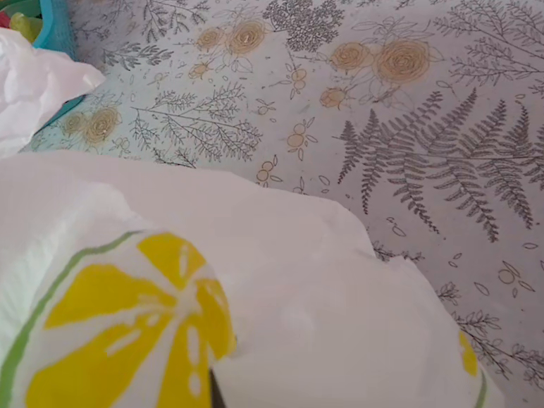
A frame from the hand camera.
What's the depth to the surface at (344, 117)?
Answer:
37.8 centimeters
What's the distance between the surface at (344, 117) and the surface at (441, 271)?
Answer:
12.3 centimeters
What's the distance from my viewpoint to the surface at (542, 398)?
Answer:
28.3 centimeters
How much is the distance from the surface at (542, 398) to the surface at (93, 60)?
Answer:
47.4 centimeters
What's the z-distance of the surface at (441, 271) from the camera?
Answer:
31.7 centimeters
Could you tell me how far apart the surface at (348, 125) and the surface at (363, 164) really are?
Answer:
3.4 centimeters
